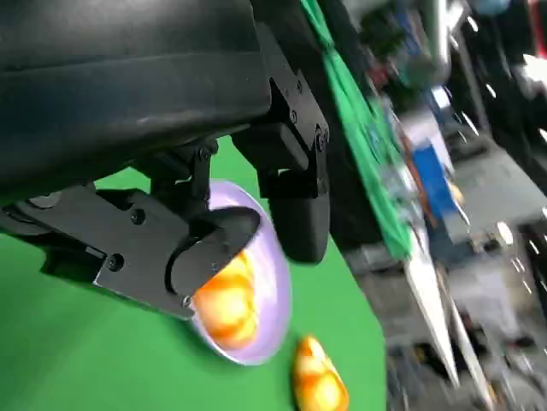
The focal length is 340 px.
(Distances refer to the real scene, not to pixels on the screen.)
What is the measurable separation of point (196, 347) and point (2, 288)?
6.31 inches

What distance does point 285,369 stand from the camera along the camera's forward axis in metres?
0.407

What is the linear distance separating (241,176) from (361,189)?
0.644m

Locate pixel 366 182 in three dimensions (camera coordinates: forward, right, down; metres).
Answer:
(1.028, 0.269, -0.073)

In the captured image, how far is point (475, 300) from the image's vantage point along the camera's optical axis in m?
3.584

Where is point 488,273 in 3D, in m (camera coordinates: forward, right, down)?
(3.574, 2.254, 0.718)

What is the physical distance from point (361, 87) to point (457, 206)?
54.7 centimetres

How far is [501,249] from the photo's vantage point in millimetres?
3529

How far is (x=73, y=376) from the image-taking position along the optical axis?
20.9 cm

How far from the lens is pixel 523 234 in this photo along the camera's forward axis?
11.733ft

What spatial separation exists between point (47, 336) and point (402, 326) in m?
1.518

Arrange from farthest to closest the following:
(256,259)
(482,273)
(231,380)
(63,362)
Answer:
1. (482,273)
2. (256,259)
3. (231,380)
4. (63,362)

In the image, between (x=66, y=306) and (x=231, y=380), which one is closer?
(x=66, y=306)

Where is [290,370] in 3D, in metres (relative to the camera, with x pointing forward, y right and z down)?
(0.415, 0.015, 0.203)

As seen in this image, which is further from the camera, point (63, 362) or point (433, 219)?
point (433, 219)

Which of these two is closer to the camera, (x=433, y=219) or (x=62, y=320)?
(x=62, y=320)

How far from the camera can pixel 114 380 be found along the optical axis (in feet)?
0.753

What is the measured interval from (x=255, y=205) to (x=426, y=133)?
1.892 meters

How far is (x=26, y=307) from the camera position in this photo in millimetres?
200

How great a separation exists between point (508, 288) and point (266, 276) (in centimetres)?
403.3

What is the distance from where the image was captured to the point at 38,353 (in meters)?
0.197

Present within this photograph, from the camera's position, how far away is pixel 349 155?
3.215ft

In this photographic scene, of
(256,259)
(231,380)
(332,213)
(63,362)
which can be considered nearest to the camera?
(63,362)
